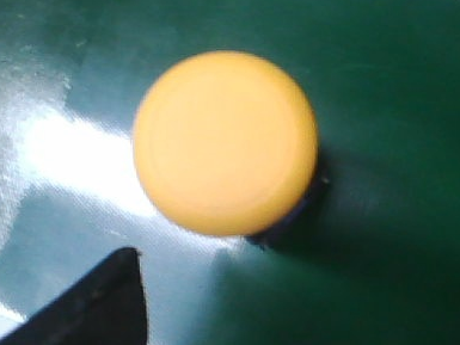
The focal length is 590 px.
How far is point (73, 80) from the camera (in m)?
0.199
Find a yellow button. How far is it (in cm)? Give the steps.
Position in the image: (225, 128)
Edges: (221, 51), (229, 234)
Size in the image = √((229 − 221)² + (234 − 51)²) = 183 px
Real size ≈ 3.4 cm
Distance = focal length × real size / size in the image = 590 × 3.4 / 183 = 11.0 cm
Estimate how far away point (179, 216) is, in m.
0.105
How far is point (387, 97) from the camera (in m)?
0.199
